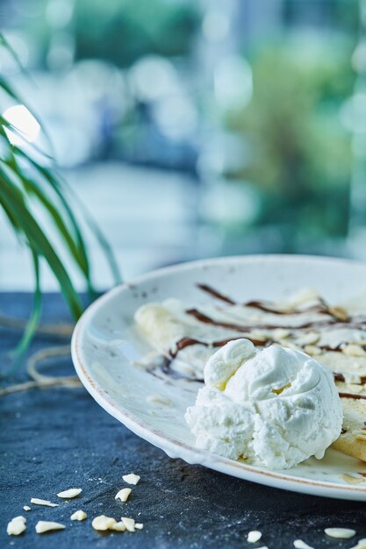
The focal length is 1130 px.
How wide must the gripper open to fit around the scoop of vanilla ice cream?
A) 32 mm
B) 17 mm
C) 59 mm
C) 59 mm
